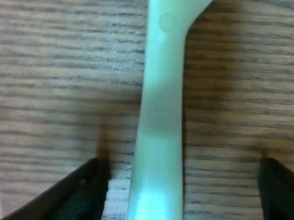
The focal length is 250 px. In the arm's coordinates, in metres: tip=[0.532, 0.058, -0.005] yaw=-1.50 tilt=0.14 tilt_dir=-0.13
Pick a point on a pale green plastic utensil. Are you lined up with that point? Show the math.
Pale green plastic utensil: pixel (166, 81)
Going straight down, the gripper lands at: (178, 172)
Error right in the image ≈ -0.005 m
Error up in the image ≈ 0.035 m
Image right, in the arm's axes = (cos(yaw), sin(yaw)) = (cos(-1.50), sin(-1.50)) = (0.071, -0.997)
Image up, in the arm's axes = (-sin(yaw), cos(yaw)) = (0.997, 0.071)
Move = error right × image right + error up × image up = -0.005 × (0.071, -0.997) + 0.035 × (0.997, 0.071) = (0.035, 0.007) m
Target = tip + move = (0.532, 0.058) + (0.035, 0.007) = (0.567, 0.065) m
Length of the move = √(0.035² + 0.007²) = 0.036 m
Lined up (within 0.02 m)? 0.036 ≥ 0.02, so no
